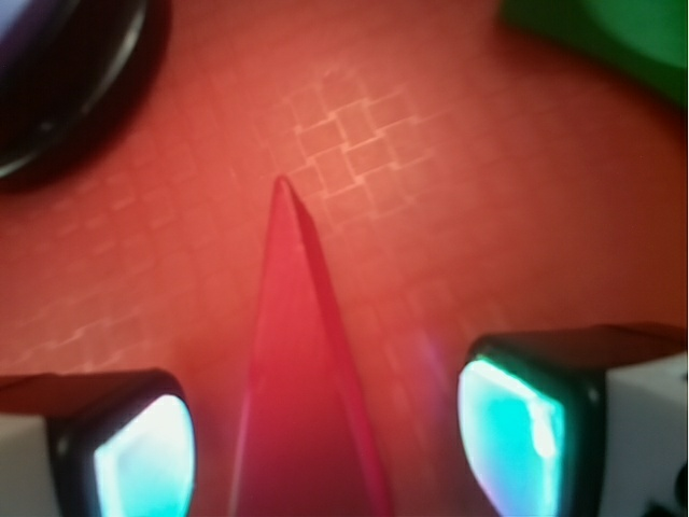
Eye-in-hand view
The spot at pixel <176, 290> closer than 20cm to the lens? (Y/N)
Y.

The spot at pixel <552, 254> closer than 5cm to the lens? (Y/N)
N.

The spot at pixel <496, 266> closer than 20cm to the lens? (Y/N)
Y.

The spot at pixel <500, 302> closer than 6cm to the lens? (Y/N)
N.

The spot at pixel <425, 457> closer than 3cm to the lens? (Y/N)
N.

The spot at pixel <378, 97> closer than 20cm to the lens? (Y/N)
Y.

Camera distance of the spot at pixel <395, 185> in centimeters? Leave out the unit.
8.4

